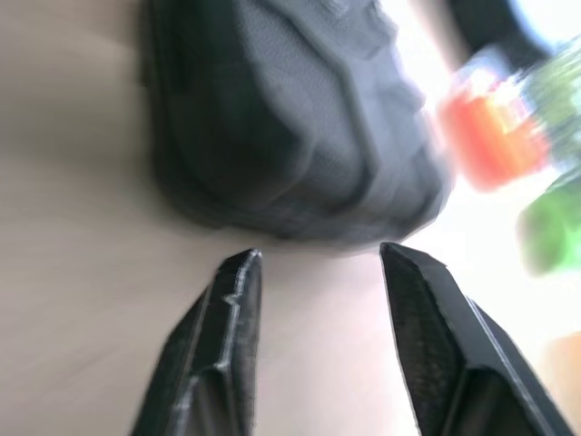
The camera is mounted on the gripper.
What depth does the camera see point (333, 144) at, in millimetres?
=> About 124 millimeters
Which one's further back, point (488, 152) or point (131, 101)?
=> Point (488, 152)
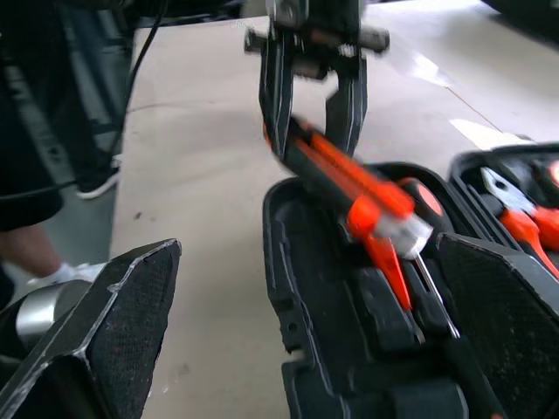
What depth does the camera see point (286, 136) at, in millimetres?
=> About 202 millimeters
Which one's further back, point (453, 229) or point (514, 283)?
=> Point (453, 229)
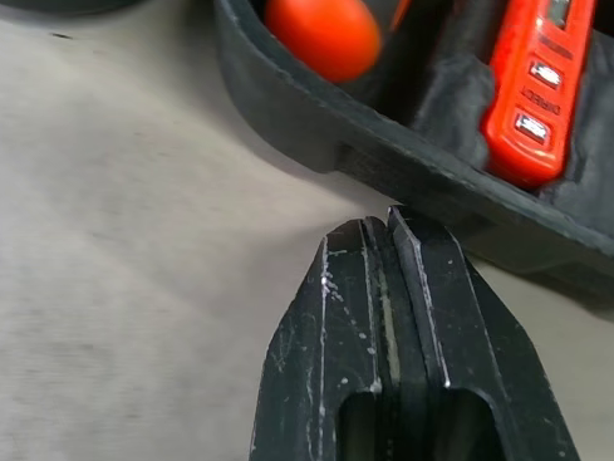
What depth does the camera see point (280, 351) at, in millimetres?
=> About 64 millimeters
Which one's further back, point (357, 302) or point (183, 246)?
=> Point (183, 246)
